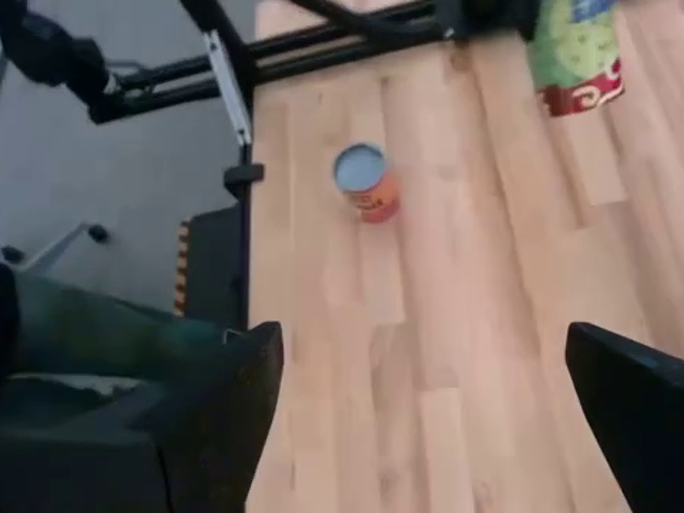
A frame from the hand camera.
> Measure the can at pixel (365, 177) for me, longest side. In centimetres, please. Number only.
9.8
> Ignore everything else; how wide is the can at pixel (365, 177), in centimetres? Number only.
5.6
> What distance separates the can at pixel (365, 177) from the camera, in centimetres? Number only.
52.1
